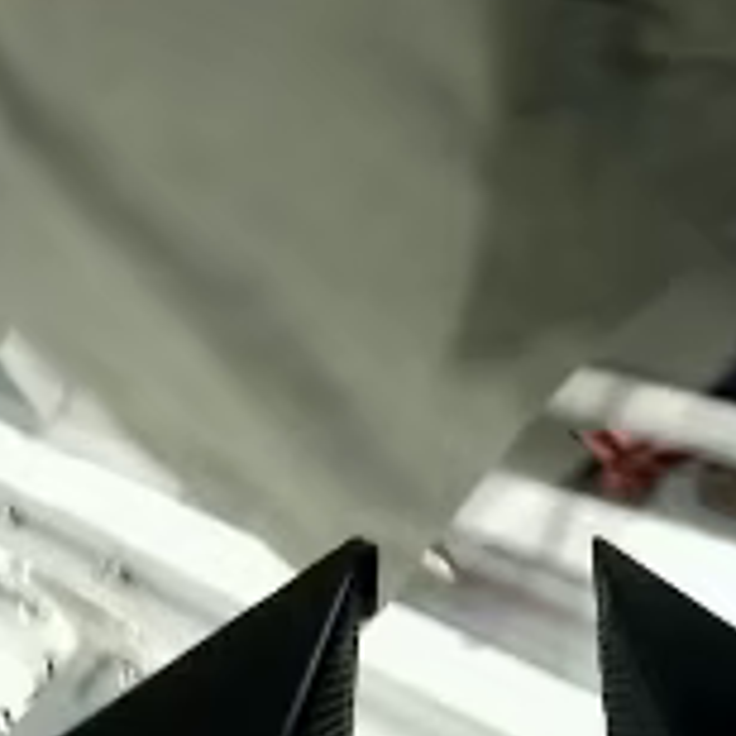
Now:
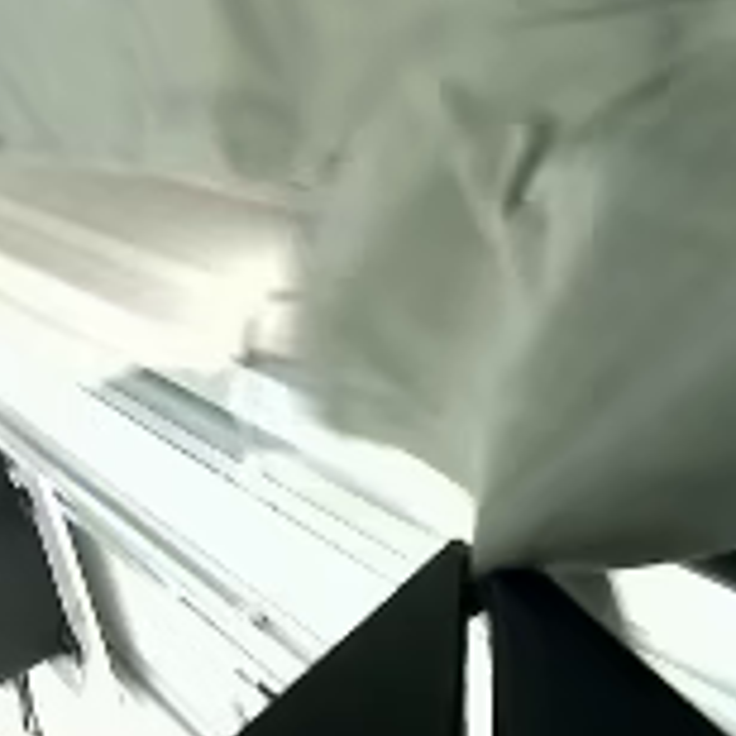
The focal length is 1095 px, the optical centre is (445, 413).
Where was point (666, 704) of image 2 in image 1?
on the gripper
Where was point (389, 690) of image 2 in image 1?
on the gripper
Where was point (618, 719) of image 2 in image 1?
on the gripper
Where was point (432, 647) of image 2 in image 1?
on the gripper
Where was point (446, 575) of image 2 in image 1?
on the gripper
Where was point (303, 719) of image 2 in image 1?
on the gripper
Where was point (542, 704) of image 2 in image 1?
on the gripper
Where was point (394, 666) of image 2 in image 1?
on the gripper
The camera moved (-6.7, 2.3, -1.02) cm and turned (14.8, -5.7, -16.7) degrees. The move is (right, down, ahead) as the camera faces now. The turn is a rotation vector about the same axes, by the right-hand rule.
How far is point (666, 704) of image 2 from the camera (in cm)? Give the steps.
Match in image 1: it moves with the camera, so can't triangulate
Depth ≈ 11.2 cm
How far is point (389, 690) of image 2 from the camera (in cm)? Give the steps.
Match in image 1: it moves with the camera, so can't triangulate
Depth ≈ 11.5 cm
